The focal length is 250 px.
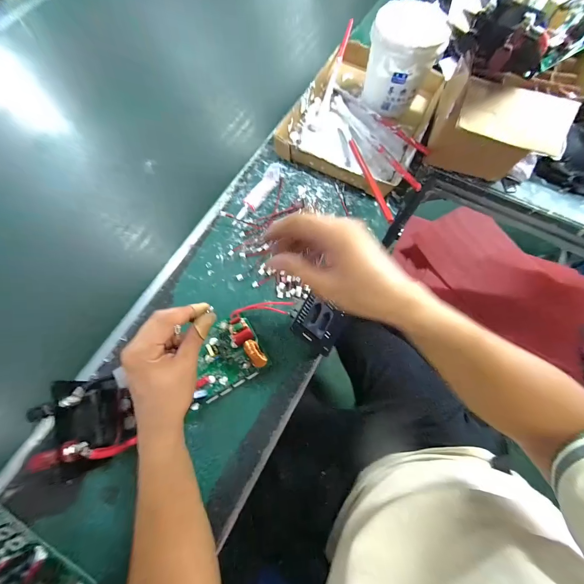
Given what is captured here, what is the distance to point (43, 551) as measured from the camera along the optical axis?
0.297m

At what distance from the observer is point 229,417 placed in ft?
1.131

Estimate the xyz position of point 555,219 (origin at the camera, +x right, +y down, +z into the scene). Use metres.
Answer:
(0.455, -0.125, 0.427)

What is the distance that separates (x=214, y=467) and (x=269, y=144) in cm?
54.8

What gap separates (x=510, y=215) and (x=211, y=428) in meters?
0.639

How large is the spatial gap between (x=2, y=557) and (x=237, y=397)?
1.022ft

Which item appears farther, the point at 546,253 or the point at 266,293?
the point at 546,253

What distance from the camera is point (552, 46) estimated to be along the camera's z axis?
0.349 meters

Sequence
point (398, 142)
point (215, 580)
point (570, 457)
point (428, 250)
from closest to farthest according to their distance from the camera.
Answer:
point (570, 457) → point (215, 580) → point (398, 142) → point (428, 250)

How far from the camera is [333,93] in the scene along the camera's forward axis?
1.642 ft

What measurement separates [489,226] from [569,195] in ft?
1.379

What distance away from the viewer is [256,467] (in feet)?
1.070

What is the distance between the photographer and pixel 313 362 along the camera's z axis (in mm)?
363

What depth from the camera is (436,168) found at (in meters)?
0.472

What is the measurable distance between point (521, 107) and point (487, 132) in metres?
0.064

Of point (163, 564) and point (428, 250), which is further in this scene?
point (428, 250)

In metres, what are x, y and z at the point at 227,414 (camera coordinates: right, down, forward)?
(-0.089, 0.171, 0.345)

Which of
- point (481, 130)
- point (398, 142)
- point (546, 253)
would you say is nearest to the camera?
point (481, 130)

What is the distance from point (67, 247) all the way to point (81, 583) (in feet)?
3.821

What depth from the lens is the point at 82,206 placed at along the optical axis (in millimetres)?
1084

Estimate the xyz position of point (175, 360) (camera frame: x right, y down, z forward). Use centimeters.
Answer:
(-11.4, 6.8, 24.4)

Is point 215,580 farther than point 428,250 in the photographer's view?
No

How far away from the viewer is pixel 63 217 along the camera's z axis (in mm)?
1022
